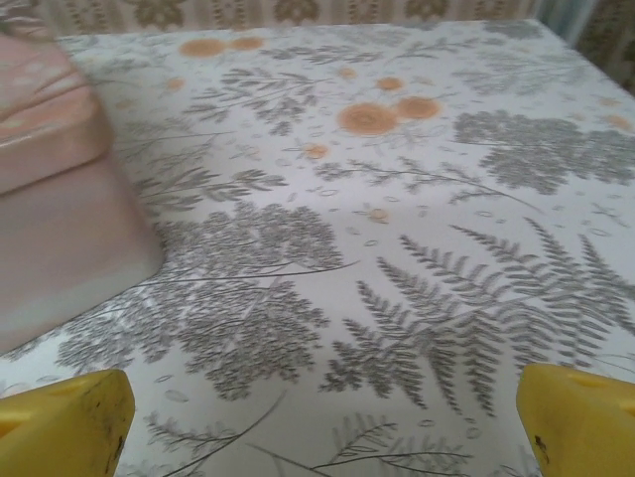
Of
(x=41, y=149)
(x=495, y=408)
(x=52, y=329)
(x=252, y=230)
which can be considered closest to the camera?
(x=41, y=149)

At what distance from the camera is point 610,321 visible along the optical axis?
171 millimetres

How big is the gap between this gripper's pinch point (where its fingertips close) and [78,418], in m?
0.05

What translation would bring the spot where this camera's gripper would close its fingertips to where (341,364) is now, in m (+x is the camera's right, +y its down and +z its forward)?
(0.008, 0.016, 0.064)

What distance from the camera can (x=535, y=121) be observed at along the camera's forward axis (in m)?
0.28

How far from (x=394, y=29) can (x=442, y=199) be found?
0.24 m

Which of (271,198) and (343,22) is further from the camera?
(343,22)

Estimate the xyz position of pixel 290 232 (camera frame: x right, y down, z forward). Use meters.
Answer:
(-0.016, -0.003, 0.204)

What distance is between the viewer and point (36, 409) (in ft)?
0.24

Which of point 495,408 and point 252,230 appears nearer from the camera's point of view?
point 495,408

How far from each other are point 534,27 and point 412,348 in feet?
1.27

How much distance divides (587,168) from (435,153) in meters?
0.10

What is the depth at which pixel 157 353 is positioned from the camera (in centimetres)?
16.0

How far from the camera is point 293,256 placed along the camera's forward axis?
0.19 metres

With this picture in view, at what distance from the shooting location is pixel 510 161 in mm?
245

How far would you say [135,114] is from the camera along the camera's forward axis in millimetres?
277

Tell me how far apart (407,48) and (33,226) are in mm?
331

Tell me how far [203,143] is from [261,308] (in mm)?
133

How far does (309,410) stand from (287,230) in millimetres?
93

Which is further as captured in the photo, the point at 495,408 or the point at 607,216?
the point at 607,216

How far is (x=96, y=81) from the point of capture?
308 millimetres

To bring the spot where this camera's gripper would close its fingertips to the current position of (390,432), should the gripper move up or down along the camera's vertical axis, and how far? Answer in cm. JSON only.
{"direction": "down", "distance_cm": 3.5}

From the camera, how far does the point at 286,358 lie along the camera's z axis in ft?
0.52

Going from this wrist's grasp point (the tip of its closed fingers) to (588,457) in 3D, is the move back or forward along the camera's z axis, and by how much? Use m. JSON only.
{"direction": "back", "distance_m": 0.022}

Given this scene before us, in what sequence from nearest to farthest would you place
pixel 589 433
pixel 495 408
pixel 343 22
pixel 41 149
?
pixel 589 433, pixel 41 149, pixel 495 408, pixel 343 22

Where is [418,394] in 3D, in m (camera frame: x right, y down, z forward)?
(0.038, 0.060, 0.150)

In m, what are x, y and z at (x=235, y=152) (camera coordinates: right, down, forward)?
(-0.054, -0.055, 0.248)
